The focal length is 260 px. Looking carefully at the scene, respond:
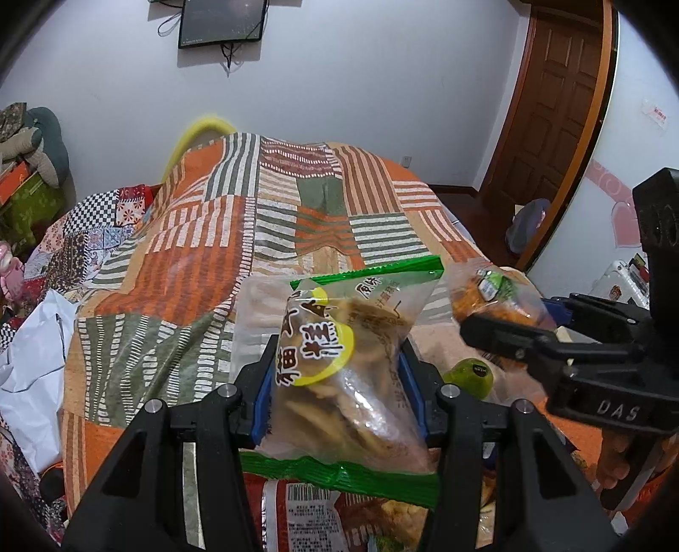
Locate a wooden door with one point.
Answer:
(552, 106)

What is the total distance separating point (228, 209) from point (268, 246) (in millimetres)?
94

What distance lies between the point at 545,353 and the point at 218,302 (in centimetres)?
27.6

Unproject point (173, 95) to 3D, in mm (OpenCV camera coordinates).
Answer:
(-813, -870, 844)

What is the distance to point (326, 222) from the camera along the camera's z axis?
19.81 inches

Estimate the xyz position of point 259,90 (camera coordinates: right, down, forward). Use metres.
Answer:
(-0.411, -0.925, 1.029)

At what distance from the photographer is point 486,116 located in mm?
1565

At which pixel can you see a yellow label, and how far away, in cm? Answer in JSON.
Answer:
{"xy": [342, 345], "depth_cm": 7.2}

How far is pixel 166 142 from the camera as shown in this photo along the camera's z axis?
39.34 inches

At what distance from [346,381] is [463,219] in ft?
6.473

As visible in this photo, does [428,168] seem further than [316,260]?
Yes

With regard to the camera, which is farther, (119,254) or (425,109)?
(425,109)

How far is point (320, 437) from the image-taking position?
6.6 cm

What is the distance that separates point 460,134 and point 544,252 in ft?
3.716

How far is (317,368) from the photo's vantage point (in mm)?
69

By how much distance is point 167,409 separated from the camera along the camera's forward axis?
60 millimetres

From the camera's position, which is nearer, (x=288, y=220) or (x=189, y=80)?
(x=288, y=220)

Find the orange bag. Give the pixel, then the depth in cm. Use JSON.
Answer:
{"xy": [488, 297], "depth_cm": 12.8}

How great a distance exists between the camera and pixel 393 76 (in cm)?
119.0

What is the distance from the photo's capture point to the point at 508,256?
152.0cm
